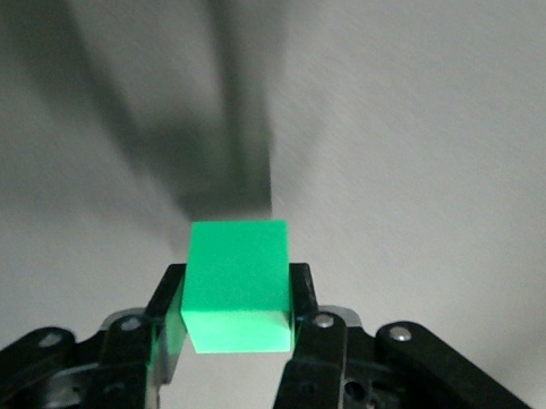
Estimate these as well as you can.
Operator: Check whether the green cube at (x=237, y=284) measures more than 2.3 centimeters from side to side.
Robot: Yes.
